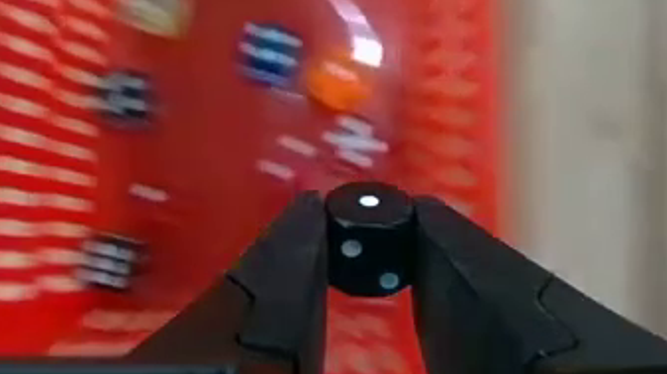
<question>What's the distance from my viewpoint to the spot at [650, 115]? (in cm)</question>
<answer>Its depth is about 19.3 cm.</answer>
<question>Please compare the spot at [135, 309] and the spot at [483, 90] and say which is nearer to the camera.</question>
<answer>the spot at [483, 90]</answer>
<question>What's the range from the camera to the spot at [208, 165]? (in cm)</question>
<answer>Estimated at 18.2 cm.</answer>
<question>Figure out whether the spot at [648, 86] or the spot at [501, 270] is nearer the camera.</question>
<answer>The spot at [501, 270], it seems.</answer>
